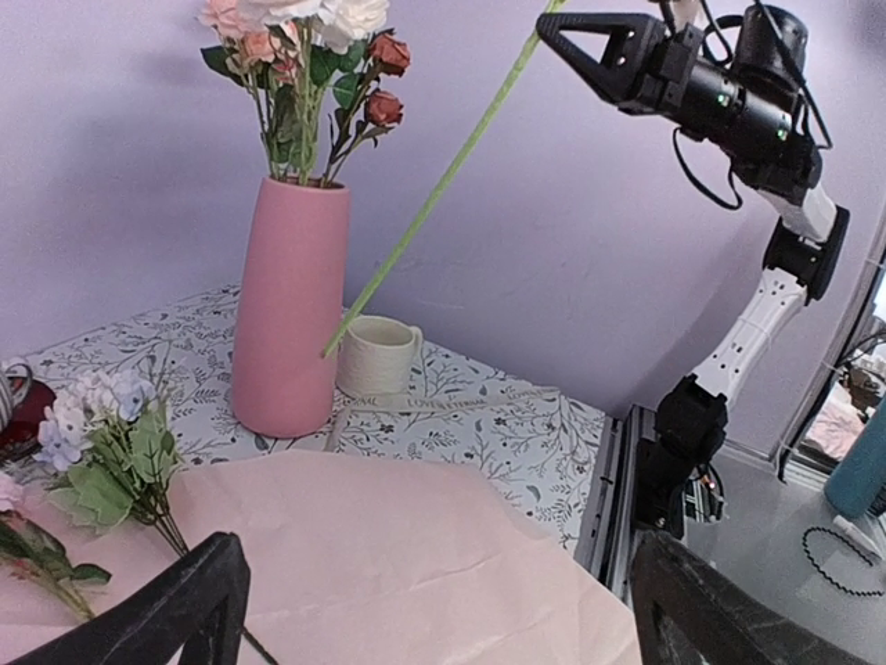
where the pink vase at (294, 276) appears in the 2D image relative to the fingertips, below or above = Above.
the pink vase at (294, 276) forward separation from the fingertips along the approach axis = 0.337 metres.
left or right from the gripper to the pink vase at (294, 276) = Left.
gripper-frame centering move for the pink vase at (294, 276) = Left: 0.135 metres, then down: 0.052 metres.
